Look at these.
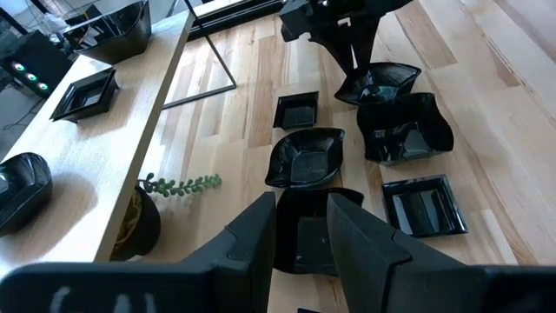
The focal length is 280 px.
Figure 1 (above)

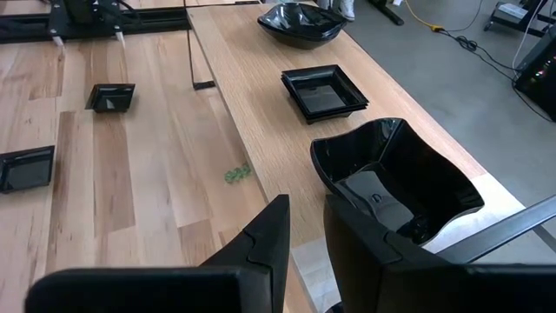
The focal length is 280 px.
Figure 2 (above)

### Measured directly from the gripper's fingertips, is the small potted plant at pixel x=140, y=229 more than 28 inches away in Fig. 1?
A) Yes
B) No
B

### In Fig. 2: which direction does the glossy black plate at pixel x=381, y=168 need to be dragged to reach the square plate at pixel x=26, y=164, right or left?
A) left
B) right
A

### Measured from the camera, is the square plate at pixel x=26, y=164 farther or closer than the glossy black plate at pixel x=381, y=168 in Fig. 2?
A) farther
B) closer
A

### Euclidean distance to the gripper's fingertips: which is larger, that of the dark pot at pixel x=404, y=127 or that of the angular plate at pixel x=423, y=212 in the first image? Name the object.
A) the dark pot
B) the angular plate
A

